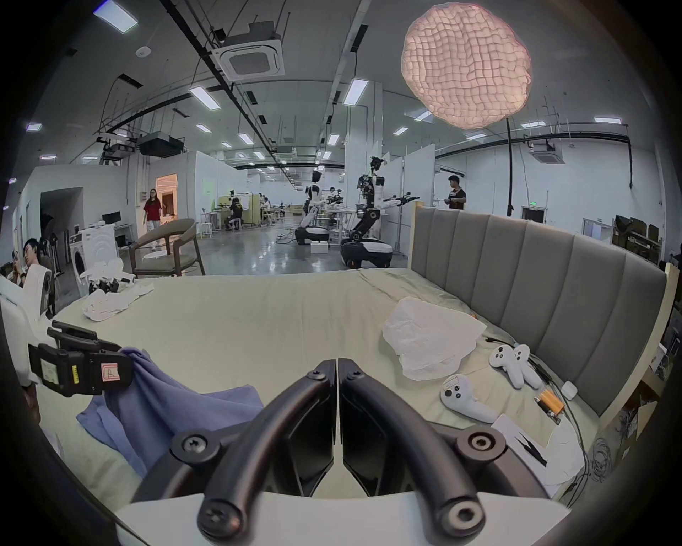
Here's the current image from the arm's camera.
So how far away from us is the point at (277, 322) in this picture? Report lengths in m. 0.57 meters
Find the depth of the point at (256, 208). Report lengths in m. 6.55 meters
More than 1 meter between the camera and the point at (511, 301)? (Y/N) N
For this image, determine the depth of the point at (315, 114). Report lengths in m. 5.78 meters
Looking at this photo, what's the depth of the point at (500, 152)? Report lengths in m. 4.69 meters
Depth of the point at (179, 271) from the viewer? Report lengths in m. 1.13 meters
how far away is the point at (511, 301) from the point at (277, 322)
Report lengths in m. 0.72 meters
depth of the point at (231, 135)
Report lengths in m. 5.67 meters
